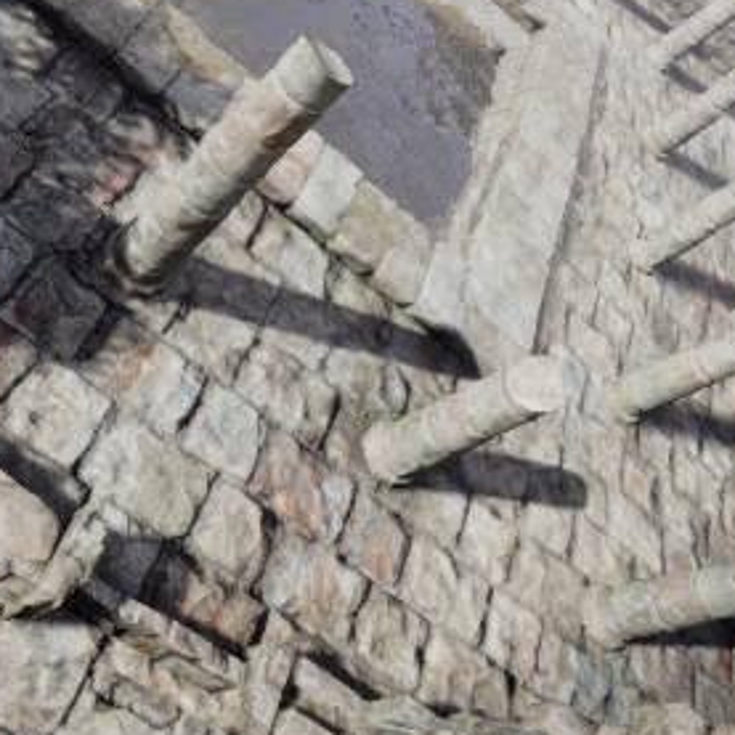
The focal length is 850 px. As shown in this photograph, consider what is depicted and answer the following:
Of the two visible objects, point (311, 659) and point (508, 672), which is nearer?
point (311, 659)

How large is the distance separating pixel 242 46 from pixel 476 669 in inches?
322

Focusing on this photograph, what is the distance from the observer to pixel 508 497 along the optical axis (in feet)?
34.5

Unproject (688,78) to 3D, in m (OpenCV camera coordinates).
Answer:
(7.63, -7.00, 20.46)

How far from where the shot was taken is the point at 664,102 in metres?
18.9

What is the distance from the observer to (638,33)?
19.6 meters

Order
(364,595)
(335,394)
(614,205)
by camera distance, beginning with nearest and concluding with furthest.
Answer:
(364,595)
(335,394)
(614,205)

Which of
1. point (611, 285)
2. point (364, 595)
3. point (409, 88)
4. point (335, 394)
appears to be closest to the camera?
point (364, 595)

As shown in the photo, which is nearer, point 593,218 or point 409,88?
point 409,88

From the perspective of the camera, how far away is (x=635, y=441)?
12869 mm

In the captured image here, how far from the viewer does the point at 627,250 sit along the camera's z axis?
14965 millimetres

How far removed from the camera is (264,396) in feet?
28.7

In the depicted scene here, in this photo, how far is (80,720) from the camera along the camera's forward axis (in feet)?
21.3

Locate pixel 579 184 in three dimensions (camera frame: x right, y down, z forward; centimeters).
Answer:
(364, -323, 1482)

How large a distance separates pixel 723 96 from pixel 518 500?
9781mm

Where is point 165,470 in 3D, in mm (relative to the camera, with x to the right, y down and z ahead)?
(-1853, 915, 7698)

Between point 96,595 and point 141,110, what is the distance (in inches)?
211

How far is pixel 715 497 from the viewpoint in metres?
13.7

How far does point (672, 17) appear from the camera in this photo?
69.4 ft

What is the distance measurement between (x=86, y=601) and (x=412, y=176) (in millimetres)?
8010

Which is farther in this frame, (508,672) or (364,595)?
(508,672)

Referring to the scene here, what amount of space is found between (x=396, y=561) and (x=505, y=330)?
3664 millimetres

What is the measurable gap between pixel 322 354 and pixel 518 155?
575 cm
